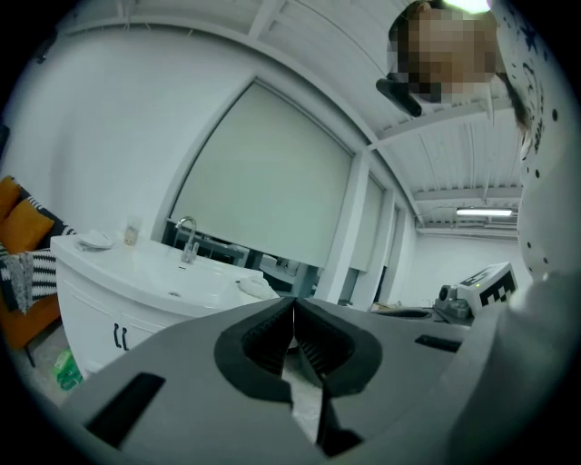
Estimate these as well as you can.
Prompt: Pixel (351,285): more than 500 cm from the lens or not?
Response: no

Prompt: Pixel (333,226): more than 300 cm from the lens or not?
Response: no

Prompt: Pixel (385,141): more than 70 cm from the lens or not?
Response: yes

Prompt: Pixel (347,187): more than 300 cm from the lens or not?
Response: no

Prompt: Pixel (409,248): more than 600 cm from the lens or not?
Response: no

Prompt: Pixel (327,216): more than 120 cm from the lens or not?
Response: yes

